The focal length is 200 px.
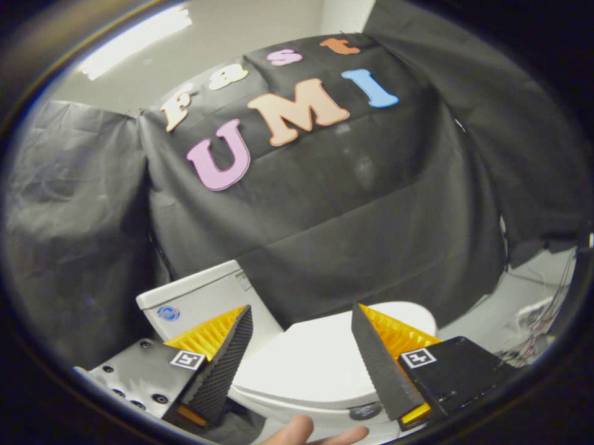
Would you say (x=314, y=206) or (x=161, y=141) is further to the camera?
(x=161, y=141)

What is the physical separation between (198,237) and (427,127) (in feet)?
3.850

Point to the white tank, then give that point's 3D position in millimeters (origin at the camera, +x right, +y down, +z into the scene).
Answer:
(202,296), at (-236, 208, 432)

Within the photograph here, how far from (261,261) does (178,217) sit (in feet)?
1.517

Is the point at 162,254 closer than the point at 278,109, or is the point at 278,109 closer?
the point at 278,109

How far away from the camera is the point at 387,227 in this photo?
2.296ft

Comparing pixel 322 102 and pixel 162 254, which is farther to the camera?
pixel 162 254

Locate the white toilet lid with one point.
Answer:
(314, 364)

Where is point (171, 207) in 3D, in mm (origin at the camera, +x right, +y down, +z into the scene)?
(-605, -89, 838)

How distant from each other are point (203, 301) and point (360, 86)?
1100 millimetres

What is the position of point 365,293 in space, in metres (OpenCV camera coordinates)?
(0.257, 0.306, 0.691)

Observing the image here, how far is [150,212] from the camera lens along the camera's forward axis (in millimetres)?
829

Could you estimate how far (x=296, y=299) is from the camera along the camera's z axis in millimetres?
743

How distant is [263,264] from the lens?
0.772 m

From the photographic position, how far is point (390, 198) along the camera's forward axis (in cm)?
70.5

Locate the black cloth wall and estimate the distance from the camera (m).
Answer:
(338, 216), 0.733 m

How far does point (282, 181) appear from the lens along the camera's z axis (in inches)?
29.90

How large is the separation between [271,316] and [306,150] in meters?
0.684

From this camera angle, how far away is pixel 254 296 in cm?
56.8

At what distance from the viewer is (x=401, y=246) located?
0.683 m
